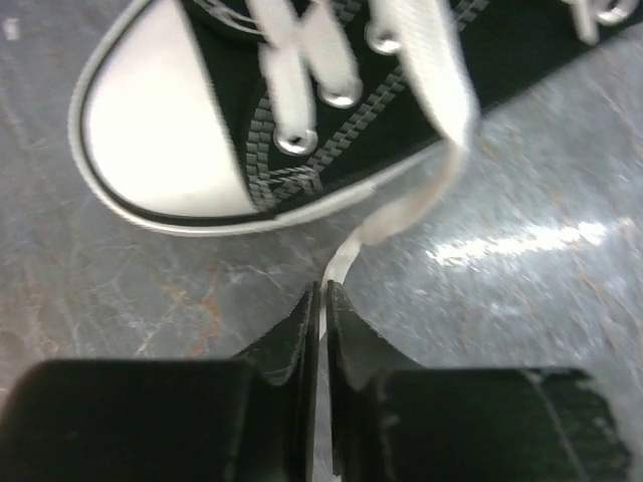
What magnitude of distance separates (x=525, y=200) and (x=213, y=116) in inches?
4.26

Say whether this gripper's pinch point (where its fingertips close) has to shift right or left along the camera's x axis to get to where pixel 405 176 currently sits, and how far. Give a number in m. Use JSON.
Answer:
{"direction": "right", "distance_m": 0.030}

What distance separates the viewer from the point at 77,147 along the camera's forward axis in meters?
0.12

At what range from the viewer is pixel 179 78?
10.6 cm

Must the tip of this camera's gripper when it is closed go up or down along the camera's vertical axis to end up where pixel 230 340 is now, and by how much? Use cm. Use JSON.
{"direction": "down", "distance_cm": 2.4}

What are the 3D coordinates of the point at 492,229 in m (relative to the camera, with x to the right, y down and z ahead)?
(0.060, -0.005, 0.143)

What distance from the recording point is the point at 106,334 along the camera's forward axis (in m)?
0.18

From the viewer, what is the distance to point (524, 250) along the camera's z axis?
5.61 inches

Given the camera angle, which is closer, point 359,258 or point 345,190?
point 345,190

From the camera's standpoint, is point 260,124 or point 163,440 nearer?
point 163,440

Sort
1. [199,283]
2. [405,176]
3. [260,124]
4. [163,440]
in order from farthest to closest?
[199,283] → [405,176] → [260,124] → [163,440]

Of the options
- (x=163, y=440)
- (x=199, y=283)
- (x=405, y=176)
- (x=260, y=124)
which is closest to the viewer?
(x=163, y=440)

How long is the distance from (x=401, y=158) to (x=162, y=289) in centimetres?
11.5

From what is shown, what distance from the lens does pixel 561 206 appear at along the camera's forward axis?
13.8 centimetres

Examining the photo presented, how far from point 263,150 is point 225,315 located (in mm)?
87

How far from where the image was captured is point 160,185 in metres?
0.12

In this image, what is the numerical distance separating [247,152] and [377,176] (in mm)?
39

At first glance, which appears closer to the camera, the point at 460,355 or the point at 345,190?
the point at 345,190

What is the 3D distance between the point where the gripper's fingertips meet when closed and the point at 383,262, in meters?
0.03

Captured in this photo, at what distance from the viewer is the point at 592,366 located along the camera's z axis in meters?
0.15

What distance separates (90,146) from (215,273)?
0.07 m

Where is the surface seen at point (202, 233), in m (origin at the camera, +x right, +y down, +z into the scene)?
(-0.040, -0.003, 0.126)

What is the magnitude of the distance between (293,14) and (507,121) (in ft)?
0.27

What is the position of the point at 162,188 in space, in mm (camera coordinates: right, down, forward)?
(-49, -16, 115)

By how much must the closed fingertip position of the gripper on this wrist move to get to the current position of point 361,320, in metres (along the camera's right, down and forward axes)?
(0.011, 0.003, -0.043)

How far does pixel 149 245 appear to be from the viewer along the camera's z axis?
0.16 m

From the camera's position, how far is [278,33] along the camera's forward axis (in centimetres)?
9.7
